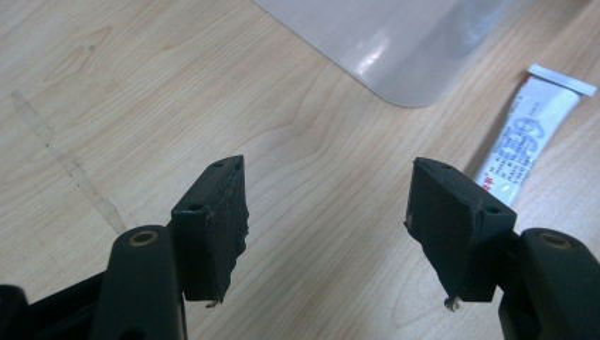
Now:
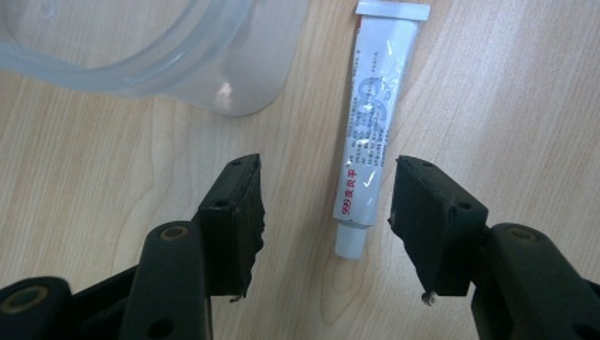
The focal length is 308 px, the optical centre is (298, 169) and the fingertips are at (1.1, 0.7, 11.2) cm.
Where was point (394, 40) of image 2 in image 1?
[557, 100]
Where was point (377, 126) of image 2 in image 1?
[524, 154]
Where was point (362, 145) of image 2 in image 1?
[506, 163]
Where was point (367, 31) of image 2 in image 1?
[532, 87]
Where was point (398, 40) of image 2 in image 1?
[560, 101]
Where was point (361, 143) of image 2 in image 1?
[505, 161]
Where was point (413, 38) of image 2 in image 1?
[574, 105]
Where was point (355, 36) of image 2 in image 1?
[519, 87]
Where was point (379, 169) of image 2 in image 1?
[517, 186]
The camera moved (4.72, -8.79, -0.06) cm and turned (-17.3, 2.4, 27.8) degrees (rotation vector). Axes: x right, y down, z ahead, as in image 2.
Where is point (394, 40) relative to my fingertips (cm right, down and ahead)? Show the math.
In image 1: (557, 100)
Lens distortion: small
Corrected for the turn = (557, 100) rotated by (17.3, -2.4, -27.8) degrees = (488, -137)
Parallax in y = -137 − 40 = -177 px
Pixels from centre = -137 − 169 = -306 px
Depth = (focal length × move down − pixels from centre × move ahead) ÷ parallax = (308 × (-8.79) − (-306) × (-0.06)) ÷ (-177) = (-2707.32 − 18.36) ÷ (-177) = -2725.68 ÷ (-177) = 15.4 cm
Right of the camera = (x − centre x) × depth ÷ focal length = (394 − 298) × 15.4 ÷ 308 = 4.8 cm
Down from the camera = (y − centre y) × depth ÷ focal length = (40 − 169) × 15.4 ÷ 308 = -6.5 cm
Offset = (right, down, depth) − fingertips = (4.8, -6.5, 15.4) − (1.1, 0.7, 11.2) = (3.7, -7.2, 4.2) cm
Would the fingertips close on that exact spot? no
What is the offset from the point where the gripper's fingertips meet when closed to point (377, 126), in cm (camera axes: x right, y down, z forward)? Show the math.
In image 1: (524, 154)
Lens distortion: small
Corrected for the turn = (524, 154) rotated by (17.3, -2.4, -27.8) degrees = (471, -52)
Parallax in y = -52 − 126 = -178 px
Pixels from centre = -52 − 169 = -221 px
Depth = (focal length × move down − pixels from centre × move ahead) ÷ parallax = (308 × (-8.79) − (-221) × (-0.06)) ÷ (-178) = (-2707.32 − 13.26) ÷ (-178) = -2720.58 ÷ (-178) = 15.3 cm
Right of the camera = (x − centre x) × depth ÷ focal length = (377 − 298) × 15.3 ÷ 308 = 3.9 cm
Down from the camera = (y − centre y) × depth ÷ focal length = (126 − 169) × 15.3 ÷ 308 = -2.1 cm
Offset = (right, down, depth) − fingertips = (3.9, -2.1, 15.3) − (1.1, 0.7, 11.2) = (2.8, -2.8, 4.1) cm
Would the fingertips close on that exact spot? no
